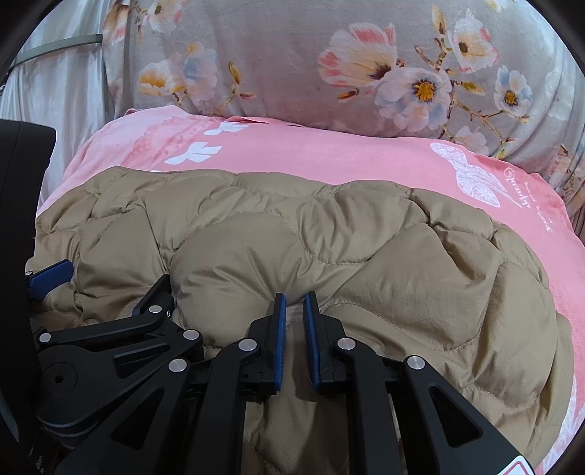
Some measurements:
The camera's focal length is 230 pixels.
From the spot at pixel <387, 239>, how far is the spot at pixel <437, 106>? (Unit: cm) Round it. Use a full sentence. The real-world distance between the spot at pixel <387, 239> and the spot at pixel <437, 106> is approximately 54 cm.
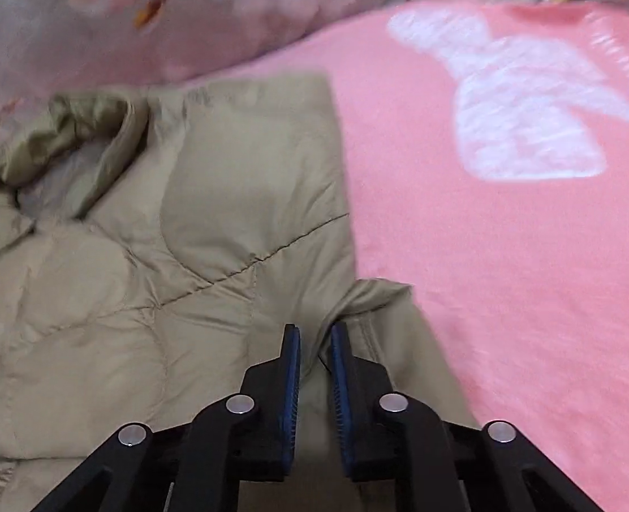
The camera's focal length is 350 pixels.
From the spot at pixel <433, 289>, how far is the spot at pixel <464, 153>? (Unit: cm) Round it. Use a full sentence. The real-world distance between the spot at pixel <433, 289> and the spot at pixel <464, 153> is approximately 9 cm.
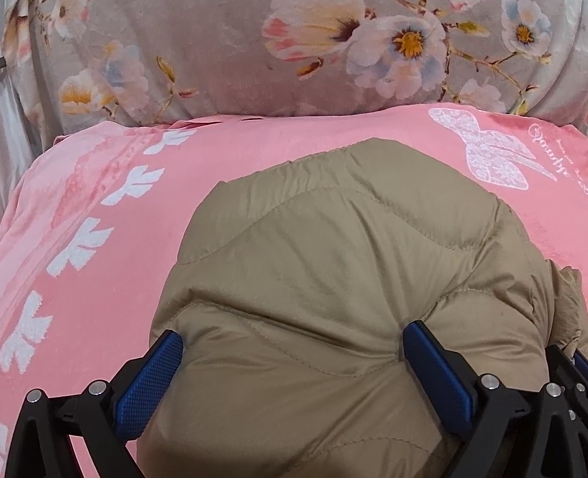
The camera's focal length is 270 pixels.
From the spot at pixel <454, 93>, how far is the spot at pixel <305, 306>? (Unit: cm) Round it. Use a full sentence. The real-world distance between the spot at pixel <454, 93> and the spot at pixel <305, 306> is approximately 59 cm.
